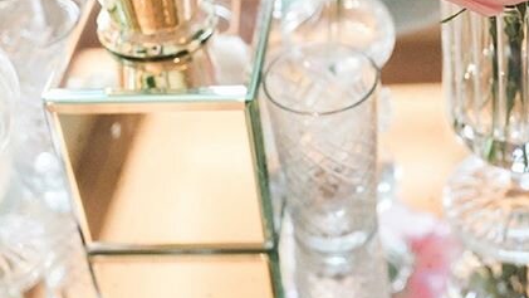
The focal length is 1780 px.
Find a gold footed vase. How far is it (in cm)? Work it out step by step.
Location: (152, 19)
Edges: (98, 14), (214, 25)
Span in pixels = sqrt((214 - 98)**2 + (25 - 14)**2) = 117 px
Physical span ~ 6.7 cm
Depth = focal length * physical span / span in pixels = 1780 * 6.7 / 117 = 101.9 cm
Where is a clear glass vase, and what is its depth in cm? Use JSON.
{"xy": [525, 122], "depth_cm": 102.2}
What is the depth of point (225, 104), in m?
1.001
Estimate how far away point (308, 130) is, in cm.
102.5
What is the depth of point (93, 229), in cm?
105.0
